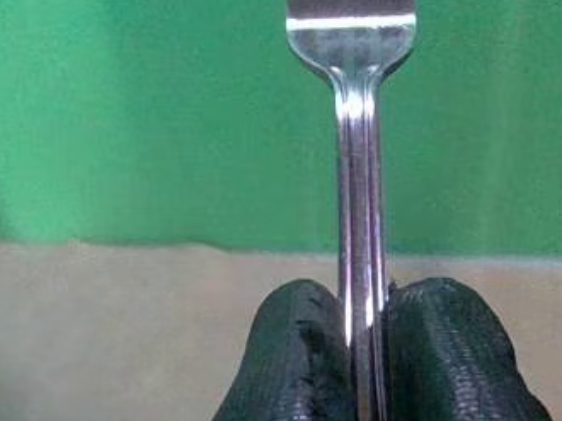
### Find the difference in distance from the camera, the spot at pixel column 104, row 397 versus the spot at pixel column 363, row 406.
It's 228 millimetres deeper.

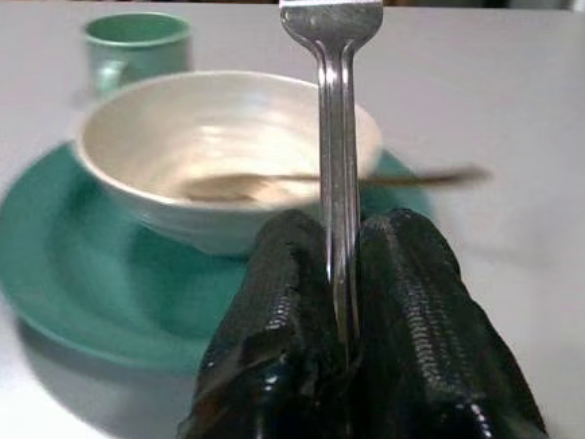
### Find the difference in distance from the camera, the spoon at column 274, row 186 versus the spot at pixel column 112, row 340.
It's 73 millimetres deeper.

